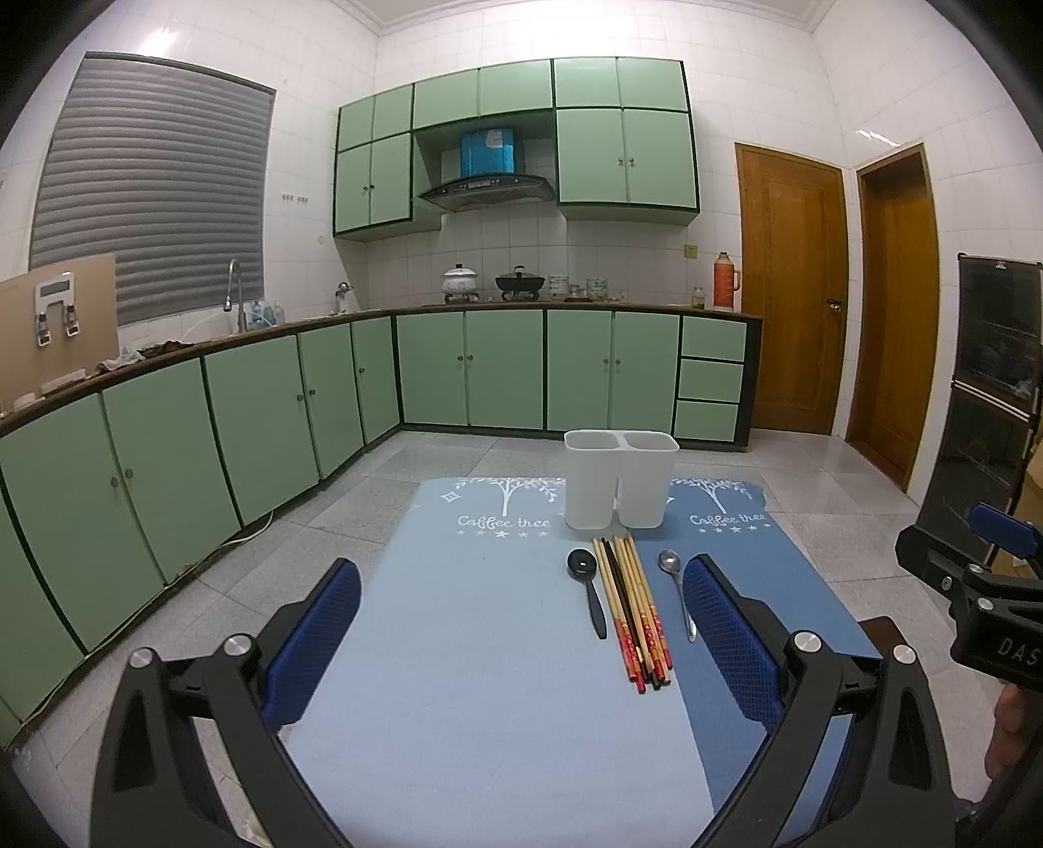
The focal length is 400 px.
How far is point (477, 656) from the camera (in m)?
0.339
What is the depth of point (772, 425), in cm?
247.0
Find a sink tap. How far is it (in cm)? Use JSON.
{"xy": [233, 266], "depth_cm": 136.1}
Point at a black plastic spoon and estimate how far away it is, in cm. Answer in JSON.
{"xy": [581, 560], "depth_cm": 46.1}
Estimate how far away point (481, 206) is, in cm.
237.8
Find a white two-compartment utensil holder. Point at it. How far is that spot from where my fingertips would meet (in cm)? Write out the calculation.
Where the fingertips would meet: pixel (520, 547), depth ≈ 13.1 cm
White two-compartment utensil holder: pixel (613, 469), depth ≈ 50.7 cm
Ahead = object depth - fingertip depth = 50.7 - 13.1 = 37.6 cm
Right of the fingertips ≈ 12.0 cm
Down from the fingertips ≈ -0.1 cm
Distance = √(ahead² + right² + down²) = √(37.6² + 12.0² + (-0.1)²) = 39.5 cm
